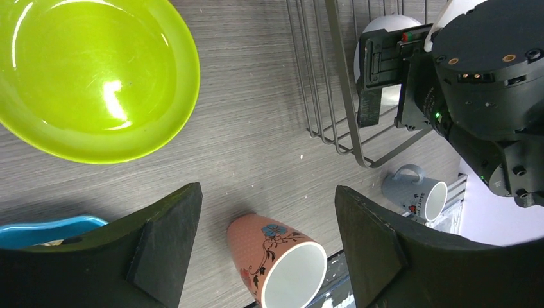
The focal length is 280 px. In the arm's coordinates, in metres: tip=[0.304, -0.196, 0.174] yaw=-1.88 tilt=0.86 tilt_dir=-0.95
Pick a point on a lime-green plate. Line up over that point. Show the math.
Lime-green plate: pixel (101, 67)
Where the gripper would land: (177, 145)
Offset right in the image ≈ -0.059 m
Offset up in the image ≈ 0.070 m
Image right, in the arm's axes = (cos(yaw), sin(yaw)) = (cos(-1.88), sin(-1.88)) = (-0.304, -0.953)
Image up, in the arm's axes = (-sin(yaw), cos(yaw)) = (0.953, -0.304)
Move = offset right * image right + offset up * image up = -0.059 * (-0.304, -0.953) + 0.070 * (0.953, -0.304) = (0.085, 0.035) m
Target = tip + move = (0.304, -0.196) + (0.085, 0.035) = (0.389, -0.161) m
Length of the move = sqrt(0.085^2 + 0.035^2) = 0.092 m
Lined up to begin with (within 0.02 m)? 0.092 >= 0.02, so no
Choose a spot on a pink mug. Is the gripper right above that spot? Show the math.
Pink mug: pixel (278, 256)
Where the gripper would land: (177, 145)
Offset right in the image ≈ 0.054 m
Offset up in the image ≈ -0.093 m
Image right, in the arm's axes = (cos(yaw), sin(yaw)) = (cos(-1.88), sin(-1.88)) = (-0.304, -0.953)
Image up, in the arm's axes = (-sin(yaw), cos(yaw)) = (0.953, -0.304)
Move = offset right * image right + offset up * image up = 0.054 * (-0.304, -0.953) + (-0.093) * (0.953, -0.304) = (-0.105, -0.023) m
Target = tip + move = (0.304, -0.196) + (-0.105, -0.023) = (0.199, -0.219) m
Length of the move = sqrt((-0.105)^2 + (-0.023)^2) = 0.107 m
Lined up (within 0.02 m)? 0.107 >= 0.02, so no
